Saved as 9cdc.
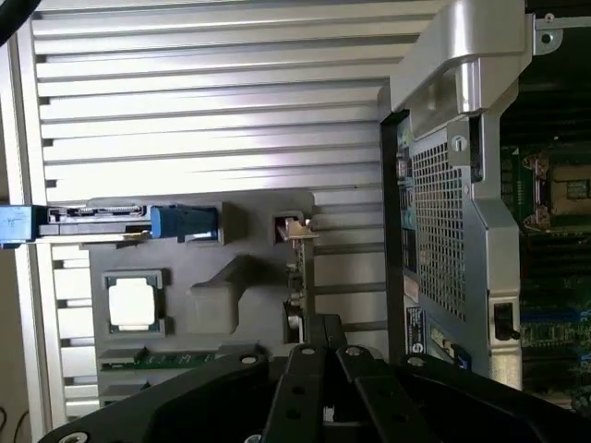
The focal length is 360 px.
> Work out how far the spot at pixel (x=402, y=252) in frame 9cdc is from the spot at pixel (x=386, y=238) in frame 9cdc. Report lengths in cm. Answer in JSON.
{"answer_cm": 2.0}
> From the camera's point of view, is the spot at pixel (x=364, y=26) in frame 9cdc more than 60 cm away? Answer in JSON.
{"answer": false}
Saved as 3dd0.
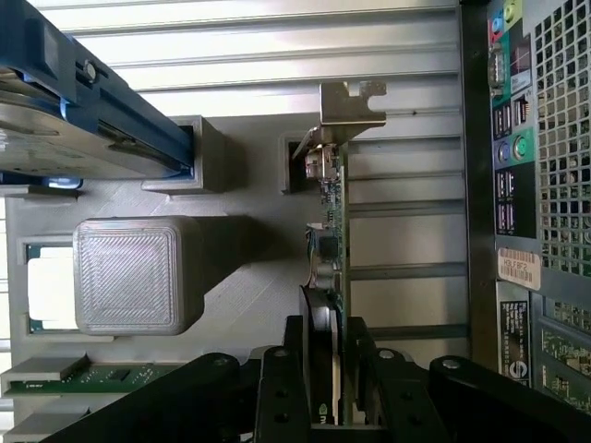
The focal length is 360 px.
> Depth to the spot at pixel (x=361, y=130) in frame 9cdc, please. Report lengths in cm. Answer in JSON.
{"answer_cm": 35.3}
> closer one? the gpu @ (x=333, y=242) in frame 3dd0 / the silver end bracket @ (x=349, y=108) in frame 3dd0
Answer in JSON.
{"answer": "silver end bracket"}
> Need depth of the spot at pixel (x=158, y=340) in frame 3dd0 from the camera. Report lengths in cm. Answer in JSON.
{"answer_cm": 23.0}
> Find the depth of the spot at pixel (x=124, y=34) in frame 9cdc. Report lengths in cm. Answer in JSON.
{"answer_cm": 34.6}
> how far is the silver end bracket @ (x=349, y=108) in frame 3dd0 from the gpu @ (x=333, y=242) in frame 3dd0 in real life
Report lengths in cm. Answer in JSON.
{"answer_cm": 6.6}
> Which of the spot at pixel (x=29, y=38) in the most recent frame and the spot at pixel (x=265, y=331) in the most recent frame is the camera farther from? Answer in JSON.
{"answer": "spot at pixel (x=265, y=331) in the most recent frame"}
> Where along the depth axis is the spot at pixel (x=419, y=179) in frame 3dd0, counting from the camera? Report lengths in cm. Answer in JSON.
{"answer_cm": 22.8}
